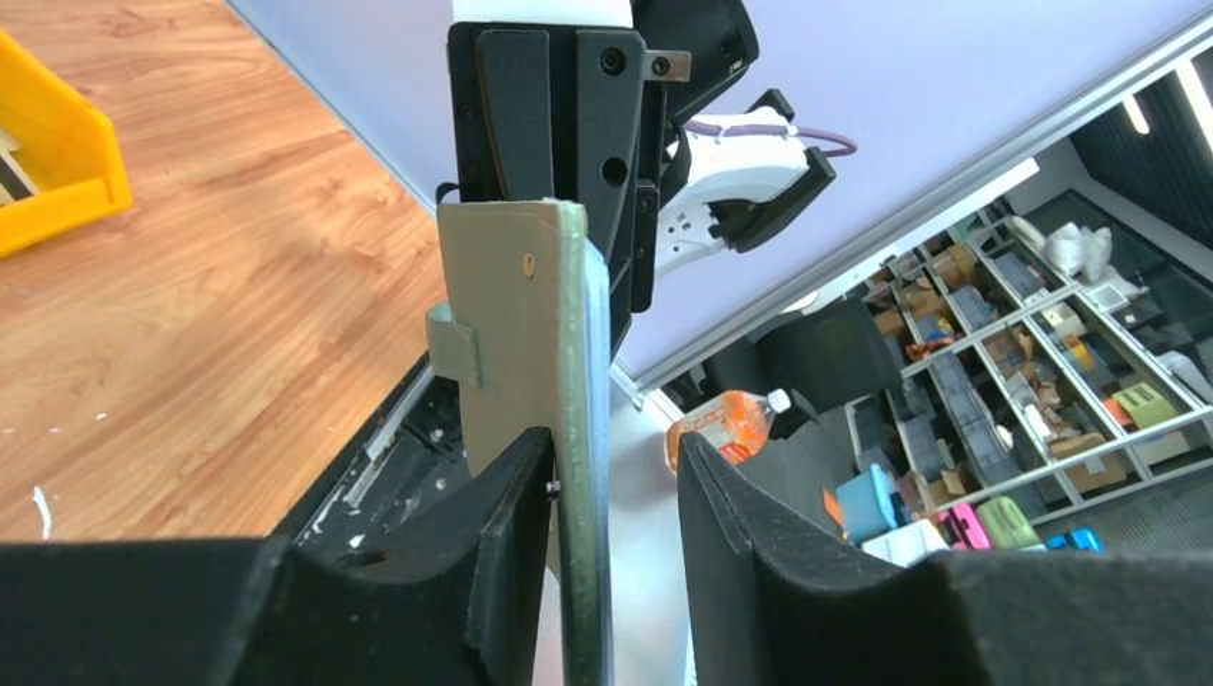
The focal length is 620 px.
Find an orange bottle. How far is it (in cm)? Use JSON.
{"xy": [730, 420], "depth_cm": 90.8}
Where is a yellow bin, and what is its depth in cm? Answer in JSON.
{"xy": [69, 157], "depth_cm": 45.2}
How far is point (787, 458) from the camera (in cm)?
382.0
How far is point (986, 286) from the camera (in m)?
5.35
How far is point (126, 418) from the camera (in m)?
0.43
